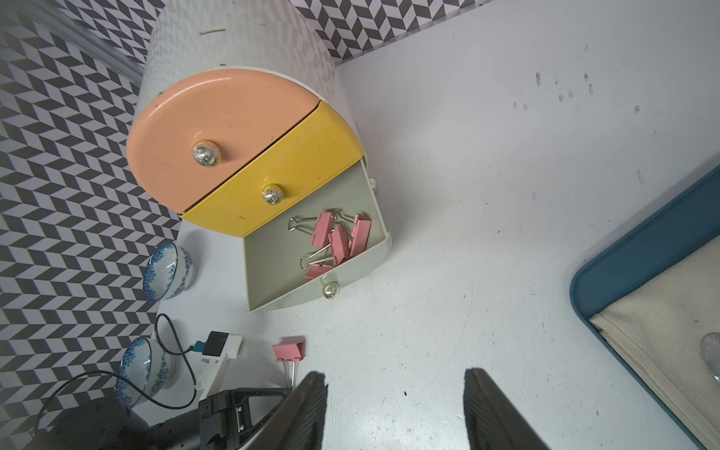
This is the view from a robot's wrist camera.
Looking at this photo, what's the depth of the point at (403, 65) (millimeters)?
It's roughly 431mm from the lens.

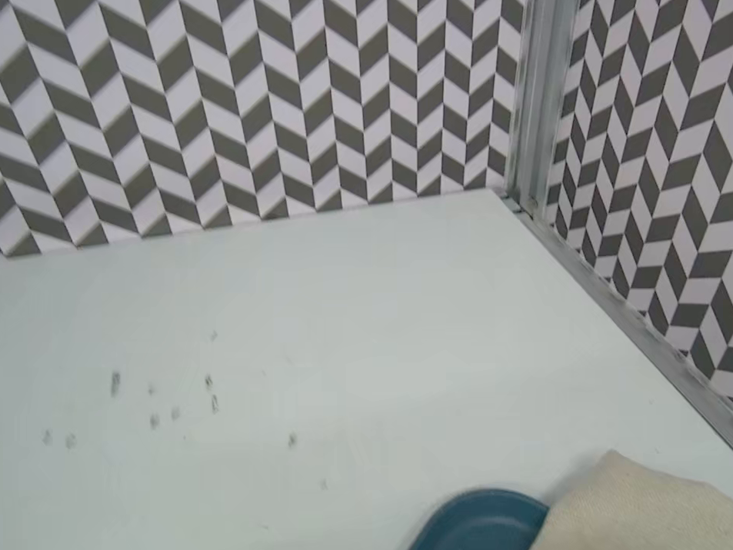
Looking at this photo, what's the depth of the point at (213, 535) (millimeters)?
It's roughly 221mm from the lens.

